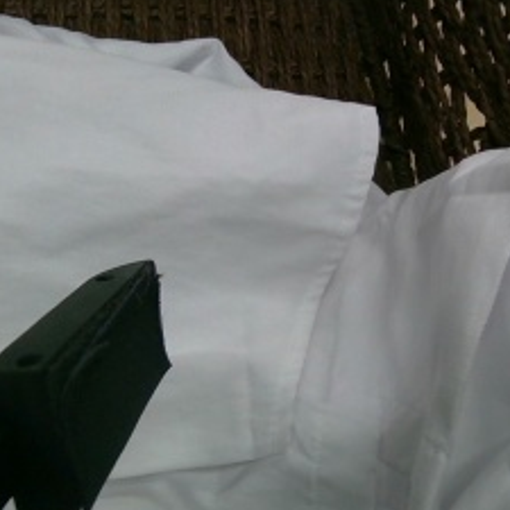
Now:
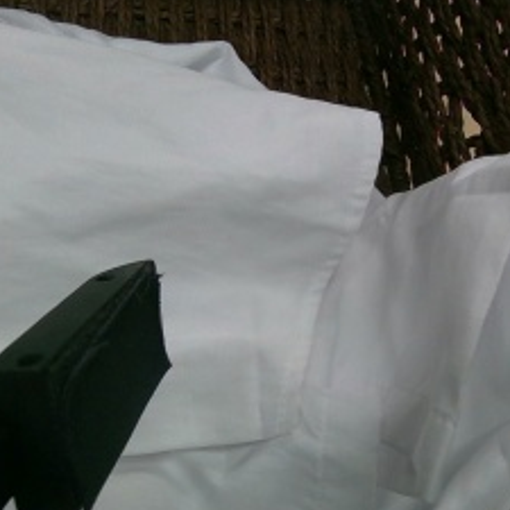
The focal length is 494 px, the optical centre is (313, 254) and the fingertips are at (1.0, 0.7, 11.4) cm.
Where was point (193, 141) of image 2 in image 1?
[178, 146]
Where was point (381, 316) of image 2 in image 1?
[383, 322]
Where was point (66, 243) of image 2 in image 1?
[46, 258]
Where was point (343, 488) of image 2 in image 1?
out of view
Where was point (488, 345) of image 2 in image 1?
[493, 352]
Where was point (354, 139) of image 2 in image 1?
[349, 136]
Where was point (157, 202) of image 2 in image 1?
[141, 211]
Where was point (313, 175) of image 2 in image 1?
[305, 176]
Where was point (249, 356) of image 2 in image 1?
[239, 371]
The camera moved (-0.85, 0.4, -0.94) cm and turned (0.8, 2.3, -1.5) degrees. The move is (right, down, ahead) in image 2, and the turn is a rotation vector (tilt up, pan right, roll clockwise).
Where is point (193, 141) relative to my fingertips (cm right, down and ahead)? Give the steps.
In image 1: (178, 146)
Lens distortion: small
Without the rotation = (178, 146) rotated by (-0.8, -2.3, 1.5) degrees = (160, 148)
Shift in x = 160 − 193 = -33 px
Pixels from centre = 160 − 313 = -153 px
Depth = (focal length × move right − pixels from centre × move ahead) ÷ shift = (494 × (-0.85) − (-153) × (-0.94)) ÷ (-33) = (-419.9 − 143.82) ÷ (-33) = -563.72 ÷ (-33) = 17.1 cm
Right of the camera = (x − centre x) × depth ÷ focal length = (193 − 313) × 17.1 ÷ 494 = -4.2 cm
Down from the camera = (y − centre y) × depth ÷ focal length = (141 − 254) × 17.1 ÷ 494 = -3.9 cm
Offset = (right, down, depth) − fingertips = (-4.2, -3.9, 17.1) − (1.0, 0.7, 11.4) = (-5.2, -4.6, 5.7) cm
Is that point where the fingertips would close? no
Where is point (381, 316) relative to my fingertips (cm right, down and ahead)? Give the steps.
In image 1: (383, 322)
Lens distortion: small
Without the rotation = (383, 322) rotated by (-0.8, -2.3, 1.5) degrees = (361, 330)
Shift in x = 361 − 381 = -20 px
Pixels from centre = 361 − 313 = 48 px
Depth = (focal length × move right − pixels from centre × move ahead) ÷ shift = (494 × (-0.85) − 48 × (-0.94)) ÷ (-20) = (-419.9 − (-45.12)) ÷ (-20) = -374.78 ÷ (-20) = 18.7 cm
Right of the camera = (x − centre x) × depth ÷ focal length = (381 − 313) × 18.7 ÷ 494 = 2.6 cm
Down from the camera = (y − centre y) × depth ÷ focal length = (316 − 254) × 18.7 ÷ 494 = 2.3 cm
Offset = (right, down, depth) − fingertips = (2.6, 2.3, 18.7) − (1.0, 0.7, 11.4) = (1.6, 1.6, 7.3) cm
Is that point where the fingertips would close? no
